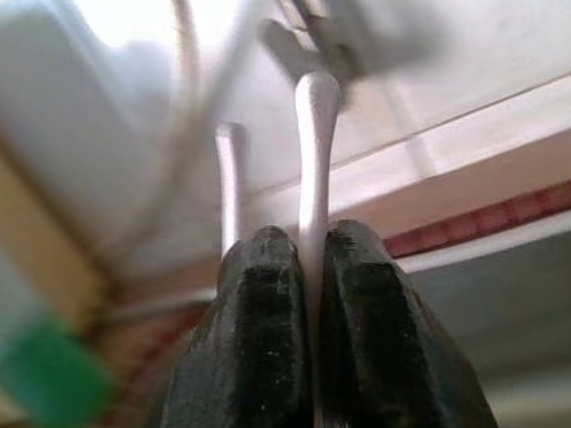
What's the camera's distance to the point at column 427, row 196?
Approximately 15.2in

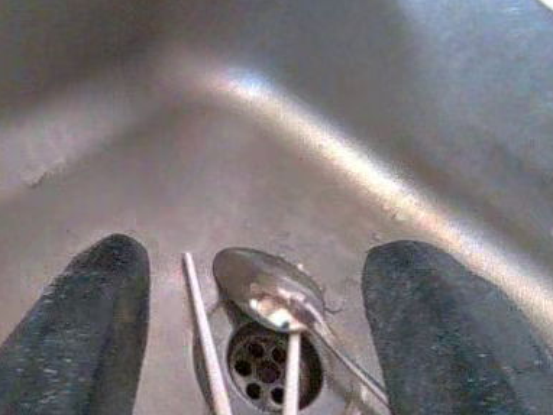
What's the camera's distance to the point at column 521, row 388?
Approximately 2.5in

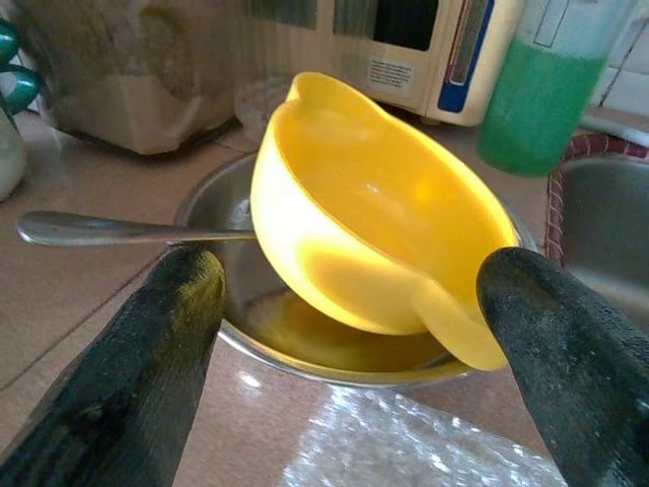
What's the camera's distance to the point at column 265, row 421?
Approximately 5.7in

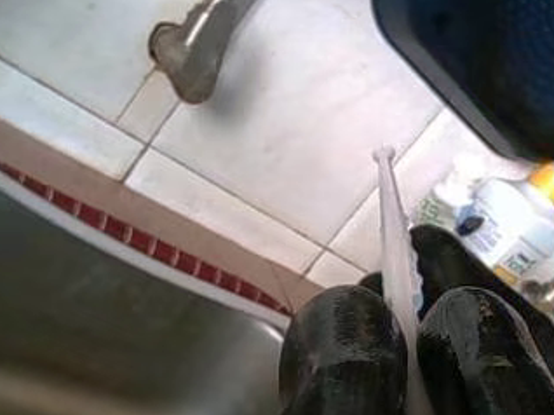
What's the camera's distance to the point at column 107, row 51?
Approximately 19.6in

